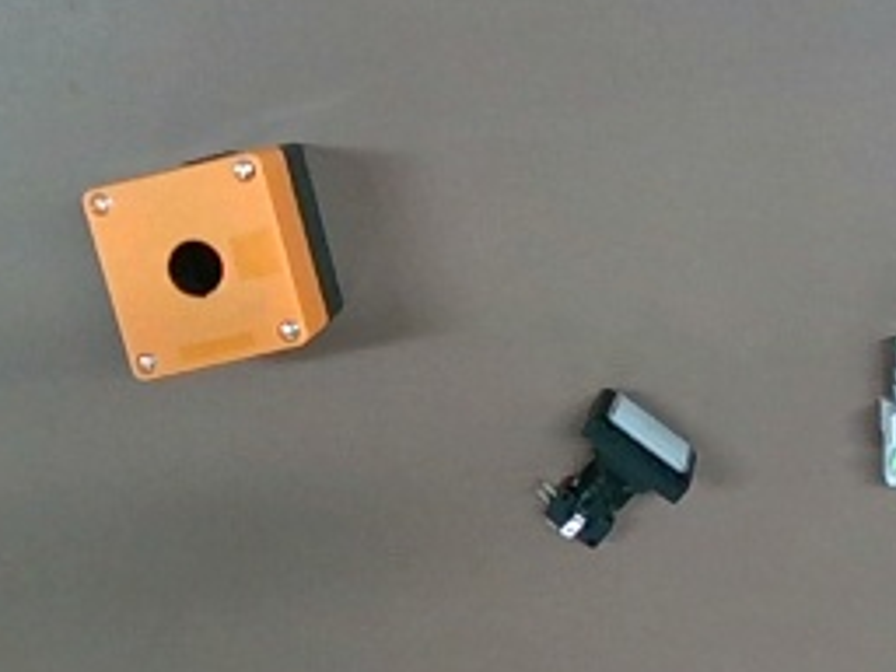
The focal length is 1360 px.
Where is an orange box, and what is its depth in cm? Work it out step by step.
Pixel: (208, 250)
Endpoints: (190, 167), (238, 357)
Size in the image = sqrt((238 - 190)**2 + (357 - 167)**2) = 196 px
True size ~ 7.4 cm
Distance from the camera = focal length * true size / size in the image = 1360 * 7.4 / 196 = 51.3 cm
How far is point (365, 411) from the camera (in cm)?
59.0
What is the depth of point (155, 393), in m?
0.589
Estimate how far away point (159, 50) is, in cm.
56.6
